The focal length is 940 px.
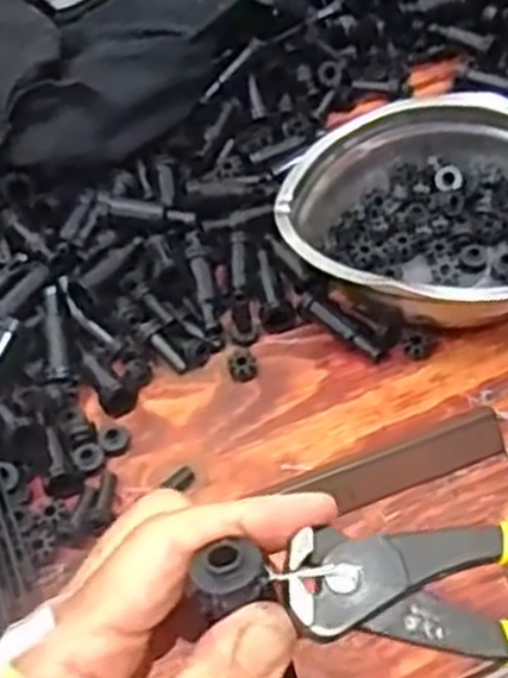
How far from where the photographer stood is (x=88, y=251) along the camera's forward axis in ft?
2.197

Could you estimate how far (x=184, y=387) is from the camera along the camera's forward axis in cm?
62.2

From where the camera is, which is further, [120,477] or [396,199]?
[396,199]

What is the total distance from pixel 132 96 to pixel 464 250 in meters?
0.251

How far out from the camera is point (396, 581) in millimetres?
242

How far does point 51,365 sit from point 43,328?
28mm

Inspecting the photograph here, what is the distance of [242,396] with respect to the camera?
61.1 cm

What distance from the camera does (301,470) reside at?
569 mm

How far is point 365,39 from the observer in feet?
2.667

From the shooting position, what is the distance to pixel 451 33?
78.1 cm

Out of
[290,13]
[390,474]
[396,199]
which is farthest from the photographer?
[290,13]

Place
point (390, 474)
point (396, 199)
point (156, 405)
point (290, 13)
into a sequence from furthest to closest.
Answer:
point (290, 13) > point (396, 199) > point (156, 405) > point (390, 474)

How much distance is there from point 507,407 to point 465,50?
34.2cm

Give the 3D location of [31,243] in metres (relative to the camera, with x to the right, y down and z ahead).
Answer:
(-0.156, -0.066, 0.694)

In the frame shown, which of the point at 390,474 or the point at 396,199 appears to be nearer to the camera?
the point at 390,474

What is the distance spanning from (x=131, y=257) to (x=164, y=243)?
26 mm

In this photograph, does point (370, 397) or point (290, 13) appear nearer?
point (370, 397)

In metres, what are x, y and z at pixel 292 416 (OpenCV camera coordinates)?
(0.025, 0.050, 0.596)

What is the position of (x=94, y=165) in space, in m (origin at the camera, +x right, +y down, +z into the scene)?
(-0.115, -0.125, 0.719)

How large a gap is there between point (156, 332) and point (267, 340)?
2.88 inches

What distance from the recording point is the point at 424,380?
1.972 feet

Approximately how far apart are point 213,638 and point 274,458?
1.117 feet

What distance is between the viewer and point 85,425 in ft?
1.991
